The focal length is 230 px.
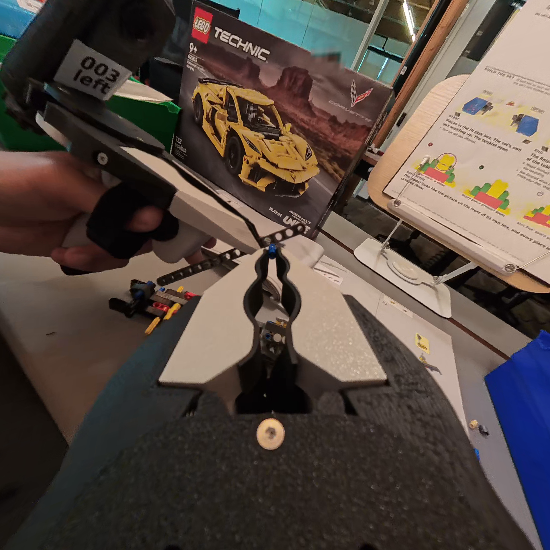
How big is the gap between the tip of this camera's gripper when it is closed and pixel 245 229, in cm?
2.4

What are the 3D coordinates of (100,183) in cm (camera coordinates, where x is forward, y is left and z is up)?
(14.6, 11.0, 5.8)

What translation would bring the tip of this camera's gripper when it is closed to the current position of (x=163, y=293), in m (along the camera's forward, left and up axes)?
(0.095, 0.119, -0.035)

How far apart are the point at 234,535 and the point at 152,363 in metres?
0.05

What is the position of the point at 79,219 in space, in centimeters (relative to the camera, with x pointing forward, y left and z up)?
(16.6, 14.0, 4.0)

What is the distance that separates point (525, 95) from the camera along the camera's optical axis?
35.0 cm

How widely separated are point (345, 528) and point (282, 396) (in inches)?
8.01

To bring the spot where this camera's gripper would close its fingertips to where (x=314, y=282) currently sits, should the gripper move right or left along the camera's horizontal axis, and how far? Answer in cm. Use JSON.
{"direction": "right", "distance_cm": 1.9}

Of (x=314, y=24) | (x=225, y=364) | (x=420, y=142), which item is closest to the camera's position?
(x=225, y=364)

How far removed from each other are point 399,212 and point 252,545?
1.524ft

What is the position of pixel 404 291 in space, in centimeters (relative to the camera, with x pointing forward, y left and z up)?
(46.8, -26.3, -3.3)

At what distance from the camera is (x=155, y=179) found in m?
0.13

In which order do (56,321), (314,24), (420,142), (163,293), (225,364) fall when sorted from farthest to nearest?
(314,24)
(420,142)
(163,293)
(56,321)
(225,364)

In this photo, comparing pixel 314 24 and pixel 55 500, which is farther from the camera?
pixel 314 24

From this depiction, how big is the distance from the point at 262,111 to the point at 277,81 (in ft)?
0.16

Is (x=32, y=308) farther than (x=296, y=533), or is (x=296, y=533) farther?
(x=32, y=308)

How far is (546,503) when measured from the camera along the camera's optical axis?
0.705 ft

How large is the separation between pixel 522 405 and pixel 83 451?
1.399ft

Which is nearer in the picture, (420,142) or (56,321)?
(56,321)

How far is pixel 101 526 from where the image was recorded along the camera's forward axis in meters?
0.04

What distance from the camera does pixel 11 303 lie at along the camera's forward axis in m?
0.19

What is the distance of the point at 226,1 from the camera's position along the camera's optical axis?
3.75 metres

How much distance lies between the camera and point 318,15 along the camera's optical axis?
3.35 metres

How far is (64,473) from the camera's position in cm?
4.7

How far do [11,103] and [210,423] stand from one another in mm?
231

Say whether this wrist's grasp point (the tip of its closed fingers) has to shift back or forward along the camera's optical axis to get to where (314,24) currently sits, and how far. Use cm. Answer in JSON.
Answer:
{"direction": "forward", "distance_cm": 324.8}

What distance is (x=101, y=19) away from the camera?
0.418ft
